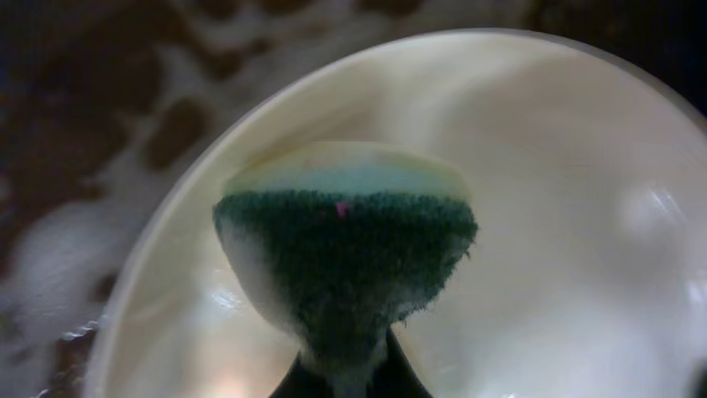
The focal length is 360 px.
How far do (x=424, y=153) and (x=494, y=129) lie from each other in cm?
2.4

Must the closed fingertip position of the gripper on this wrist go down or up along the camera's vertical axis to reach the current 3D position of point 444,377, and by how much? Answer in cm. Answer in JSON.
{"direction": "down", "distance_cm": 2.1}

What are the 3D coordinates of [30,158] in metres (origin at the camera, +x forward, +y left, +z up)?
(0.089, 0.082, 0.010)

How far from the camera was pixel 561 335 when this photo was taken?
0.381 feet

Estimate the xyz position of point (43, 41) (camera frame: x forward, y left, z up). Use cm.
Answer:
(9.0, 7.9, 4.0)

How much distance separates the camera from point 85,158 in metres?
0.09

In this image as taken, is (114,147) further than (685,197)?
No

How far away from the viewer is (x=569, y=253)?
11.7cm

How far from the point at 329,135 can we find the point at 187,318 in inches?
2.53

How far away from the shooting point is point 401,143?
0.11 metres

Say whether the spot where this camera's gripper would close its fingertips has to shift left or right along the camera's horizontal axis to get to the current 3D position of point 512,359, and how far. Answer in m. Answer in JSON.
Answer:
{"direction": "right", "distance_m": 0.051}

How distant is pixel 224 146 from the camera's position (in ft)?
0.32

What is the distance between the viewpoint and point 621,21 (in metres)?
0.12

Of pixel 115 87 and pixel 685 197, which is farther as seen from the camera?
pixel 685 197

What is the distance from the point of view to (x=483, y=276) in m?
0.11

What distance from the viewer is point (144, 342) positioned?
0.310 ft

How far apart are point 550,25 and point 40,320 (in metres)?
0.17

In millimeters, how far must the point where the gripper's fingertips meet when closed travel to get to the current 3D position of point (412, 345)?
25

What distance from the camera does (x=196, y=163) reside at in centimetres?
9.6

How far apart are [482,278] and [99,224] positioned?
0.11 metres

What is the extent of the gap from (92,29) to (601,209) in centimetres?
16.0

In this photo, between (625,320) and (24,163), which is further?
(625,320)

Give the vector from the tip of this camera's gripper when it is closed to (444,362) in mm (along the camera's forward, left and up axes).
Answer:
(14, -29, -16)

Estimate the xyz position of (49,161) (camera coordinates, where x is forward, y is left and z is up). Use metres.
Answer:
(0.090, 0.078, 0.010)

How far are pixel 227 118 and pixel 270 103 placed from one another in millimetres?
12
